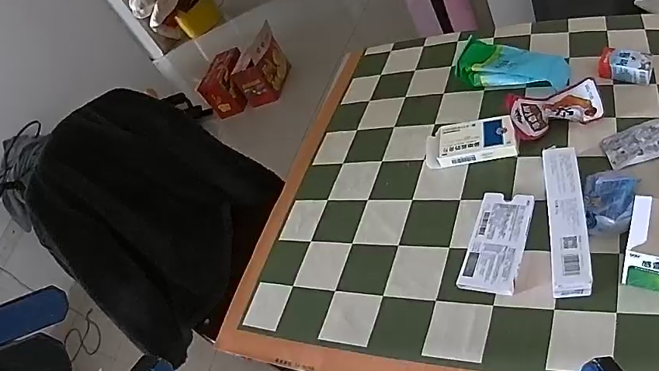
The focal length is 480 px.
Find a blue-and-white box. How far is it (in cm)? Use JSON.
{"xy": [472, 142], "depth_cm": 71.2}
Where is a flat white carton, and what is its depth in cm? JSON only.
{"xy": [497, 243], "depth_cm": 60.3}
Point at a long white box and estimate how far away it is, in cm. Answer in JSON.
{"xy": [566, 220], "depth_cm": 55.0}
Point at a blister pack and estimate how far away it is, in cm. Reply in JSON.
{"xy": [639, 142], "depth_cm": 60.1}
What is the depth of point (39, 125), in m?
2.019
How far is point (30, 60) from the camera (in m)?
2.038
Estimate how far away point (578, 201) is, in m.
0.557
